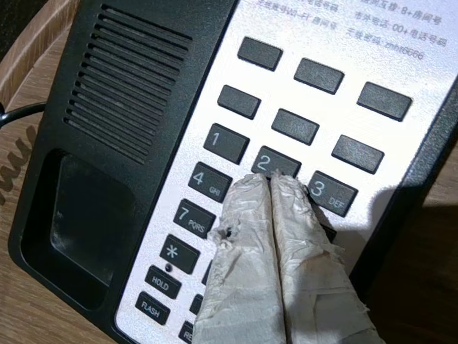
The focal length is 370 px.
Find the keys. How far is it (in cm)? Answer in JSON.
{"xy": [264, 162], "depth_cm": 12.7}
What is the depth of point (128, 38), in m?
0.148
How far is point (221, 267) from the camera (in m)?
0.088
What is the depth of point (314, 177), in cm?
12.1
